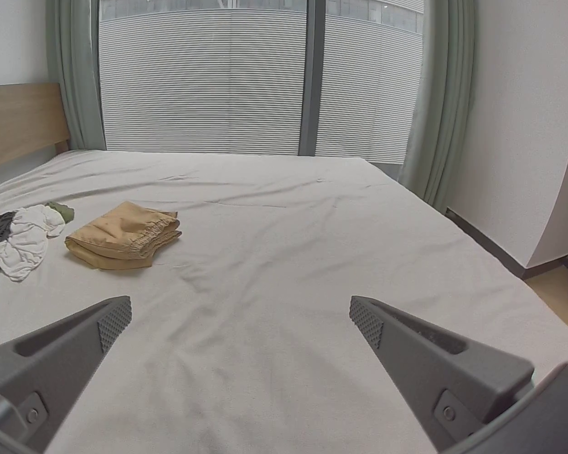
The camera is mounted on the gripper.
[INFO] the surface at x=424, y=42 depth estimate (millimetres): 1082
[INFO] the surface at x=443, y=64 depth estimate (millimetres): 1120
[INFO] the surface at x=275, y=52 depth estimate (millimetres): 1192
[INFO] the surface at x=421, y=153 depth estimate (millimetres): 1400
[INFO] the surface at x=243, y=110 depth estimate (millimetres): 1340
